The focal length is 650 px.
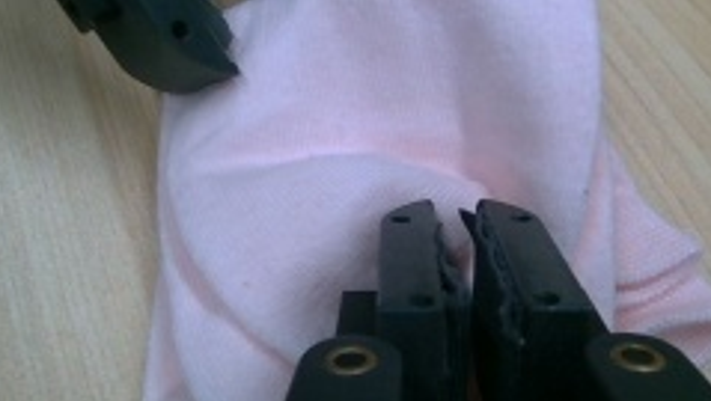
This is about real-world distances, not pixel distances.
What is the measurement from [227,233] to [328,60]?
3.2 cm

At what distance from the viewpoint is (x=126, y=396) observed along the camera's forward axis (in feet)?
0.364

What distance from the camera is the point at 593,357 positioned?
0.063m

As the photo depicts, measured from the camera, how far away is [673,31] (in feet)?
0.486

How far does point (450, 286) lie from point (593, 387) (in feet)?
0.087

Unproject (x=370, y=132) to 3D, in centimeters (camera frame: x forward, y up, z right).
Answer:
(10.3, 1.1, 0.3)

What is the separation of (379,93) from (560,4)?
0.100 feet

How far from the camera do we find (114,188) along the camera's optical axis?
0.127 meters

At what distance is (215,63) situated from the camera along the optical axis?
0.105 m

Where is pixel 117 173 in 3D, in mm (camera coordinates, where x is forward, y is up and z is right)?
(128, 5, -46)

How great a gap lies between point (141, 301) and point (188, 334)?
0.033 meters

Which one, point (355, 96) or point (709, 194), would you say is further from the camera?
point (709, 194)

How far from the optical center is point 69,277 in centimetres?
11.9

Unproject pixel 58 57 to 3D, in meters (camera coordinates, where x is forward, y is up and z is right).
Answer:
(0.139, 0.030, -0.062)

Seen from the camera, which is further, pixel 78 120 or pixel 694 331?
pixel 78 120

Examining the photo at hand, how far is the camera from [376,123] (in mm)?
103

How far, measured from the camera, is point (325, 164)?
0.098 meters

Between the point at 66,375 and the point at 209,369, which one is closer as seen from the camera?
the point at 209,369

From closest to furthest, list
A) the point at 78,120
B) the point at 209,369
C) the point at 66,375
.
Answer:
the point at 209,369 < the point at 66,375 < the point at 78,120

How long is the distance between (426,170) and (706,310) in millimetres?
51

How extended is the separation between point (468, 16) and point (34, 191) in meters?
0.087

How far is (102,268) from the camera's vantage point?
120 mm

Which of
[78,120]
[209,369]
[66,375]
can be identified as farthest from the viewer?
[78,120]
